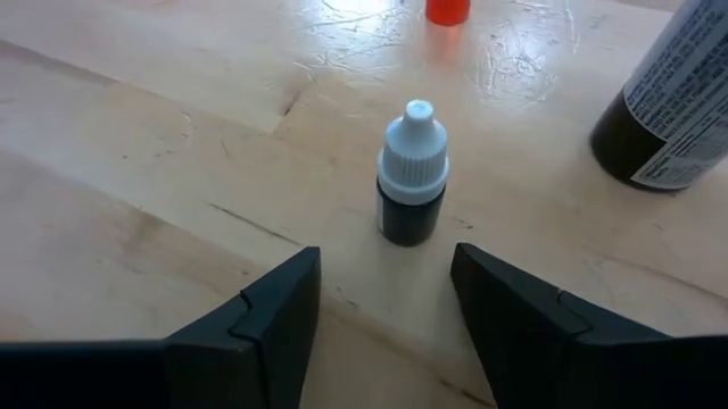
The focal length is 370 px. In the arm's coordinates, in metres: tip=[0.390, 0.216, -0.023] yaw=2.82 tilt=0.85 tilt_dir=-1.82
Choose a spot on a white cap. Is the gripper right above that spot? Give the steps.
White cap: pixel (411, 170)
Spot straight below the gripper: (397, 265)
Gap right in the picture ≈ 0.003 m
Gap up in the picture ≈ 0.008 m
Picture right, in the arm's axes = (cos(yaw), sin(yaw)) = (cos(2.82), sin(2.82)) = (-0.949, 0.316)
Picture up, in the arm's axes = (-sin(yaw), cos(yaw)) = (-0.316, -0.949)
Move = gap right × picture right + gap up × picture up = 0.003 × (-0.949, 0.316) + 0.008 × (-0.316, -0.949) = (-0.005, -0.007) m
Goal = tip + move = (0.390, 0.216) + (-0.005, -0.007) = (0.385, 0.209) m
Distance to move = √((-0.005)² + (-0.007)²) = 0.009 m
Lined up (within 0.02 m)? 0.009 < 0.02, so yes
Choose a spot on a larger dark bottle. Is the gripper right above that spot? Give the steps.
Larger dark bottle: pixel (672, 102)
Spot straight below the gripper: (397, 265)
Gap right in the picture ≈ 0.071 m
Gap up in the picture ≈ 0.032 m
Picture right, in the arm's axes = (cos(yaw), sin(yaw)) = (cos(2.82), sin(2.82)) = (-0.949, 0.316)
Picture up, in the arm's axes = (-sin(yaw), cos(yaw)) = (-0.316, -0.949)
Move = gap right × picture right + gap up × picture up = 0.071 × (-0.949, 0.316) + 0.032 × (-0.316, -0.949) = (-0.077, -0.008) m
Goal = tip + move = (0.390, 0.216) + (-0.077, -0.008) = (0.313, 0.208) m
Distance to move = √((-0.077)² + (-0.008)²) = 0.077 m
Lined up (within 0.02 m)? 0.077 ≥ 0.02, so no
